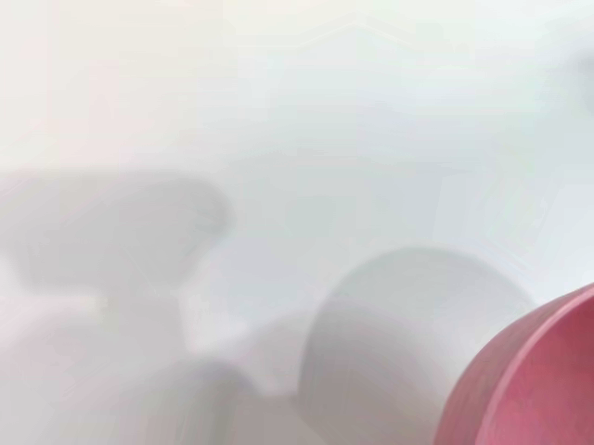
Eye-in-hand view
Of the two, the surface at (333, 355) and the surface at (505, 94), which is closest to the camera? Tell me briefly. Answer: The surface at (333, 355) sits closer.
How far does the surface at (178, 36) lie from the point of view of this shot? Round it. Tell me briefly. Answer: The depth is 32 cm.
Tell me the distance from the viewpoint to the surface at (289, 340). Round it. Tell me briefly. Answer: Looks like 27 cm.
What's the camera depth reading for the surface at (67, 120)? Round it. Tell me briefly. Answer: The camera is 29 cm from the surface at (67, 120).
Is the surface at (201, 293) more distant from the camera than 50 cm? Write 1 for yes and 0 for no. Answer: 0
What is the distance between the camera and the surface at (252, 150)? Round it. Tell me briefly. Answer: It's roughly 31 cm from the lens.
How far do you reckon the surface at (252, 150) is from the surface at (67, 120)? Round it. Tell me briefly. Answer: 10 cm or so.
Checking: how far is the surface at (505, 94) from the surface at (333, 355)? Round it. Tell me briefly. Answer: My estimate is 20 cm.
